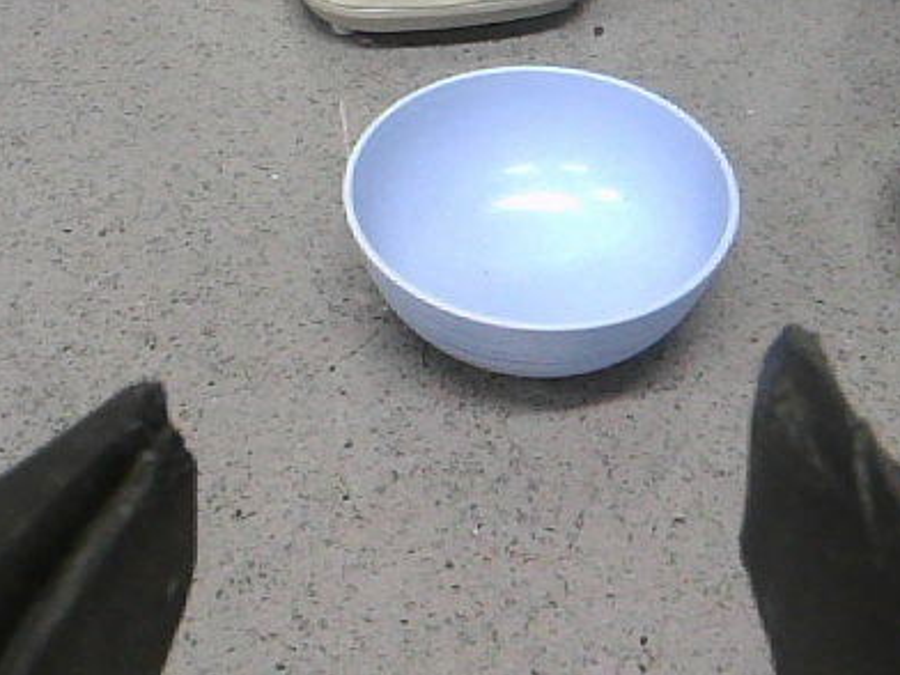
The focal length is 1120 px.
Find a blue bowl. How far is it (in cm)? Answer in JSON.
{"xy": [545, 214], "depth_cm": 43.7}
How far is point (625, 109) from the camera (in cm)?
42.4
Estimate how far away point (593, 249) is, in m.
0.43
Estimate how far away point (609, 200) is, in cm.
43.4
